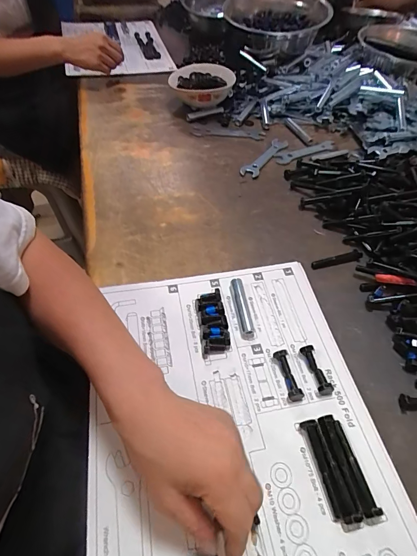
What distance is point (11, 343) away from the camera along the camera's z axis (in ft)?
0.843

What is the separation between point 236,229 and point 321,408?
0.974 ft

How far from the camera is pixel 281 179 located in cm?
61.9

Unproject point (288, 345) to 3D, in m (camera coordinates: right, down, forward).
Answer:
(0.094, 0.079, 0.388)

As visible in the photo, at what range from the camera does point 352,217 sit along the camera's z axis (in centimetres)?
53.9

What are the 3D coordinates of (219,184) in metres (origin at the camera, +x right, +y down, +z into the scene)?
(0.021, -0.171, 0.599)

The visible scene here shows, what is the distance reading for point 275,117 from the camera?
752mm

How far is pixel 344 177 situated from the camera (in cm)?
58.0

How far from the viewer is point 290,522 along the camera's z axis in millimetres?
284

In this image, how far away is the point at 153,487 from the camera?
0.238 metres

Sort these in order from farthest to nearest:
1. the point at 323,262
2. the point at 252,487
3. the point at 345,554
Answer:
the point at 323,262
the point at 345,554
the point at 252,487

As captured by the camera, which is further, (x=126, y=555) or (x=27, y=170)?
(x=27, y=170)

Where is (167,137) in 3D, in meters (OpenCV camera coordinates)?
(-0.083, -0.288, 0.672)

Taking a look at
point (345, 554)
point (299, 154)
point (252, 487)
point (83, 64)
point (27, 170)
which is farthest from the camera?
point (27, 170)

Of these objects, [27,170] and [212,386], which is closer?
[212,386]

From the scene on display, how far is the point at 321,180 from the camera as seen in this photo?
0.598 m

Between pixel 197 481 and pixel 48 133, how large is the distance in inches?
38.19

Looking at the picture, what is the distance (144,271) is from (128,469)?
0.832ft

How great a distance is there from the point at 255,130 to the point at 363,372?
0.545 metres

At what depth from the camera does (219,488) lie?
0.221 m

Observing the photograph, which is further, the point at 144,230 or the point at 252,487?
the point at 144,230

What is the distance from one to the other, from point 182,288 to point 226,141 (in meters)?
0.397

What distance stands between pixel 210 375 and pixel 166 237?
0.787ft
